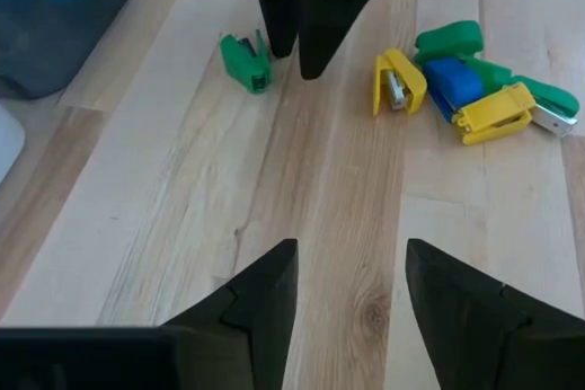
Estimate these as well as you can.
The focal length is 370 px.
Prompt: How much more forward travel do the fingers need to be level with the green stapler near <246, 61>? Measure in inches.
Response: ~5.3 inches.

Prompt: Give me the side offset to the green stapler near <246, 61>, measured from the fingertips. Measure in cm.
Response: Left by 5.6 centimeters.

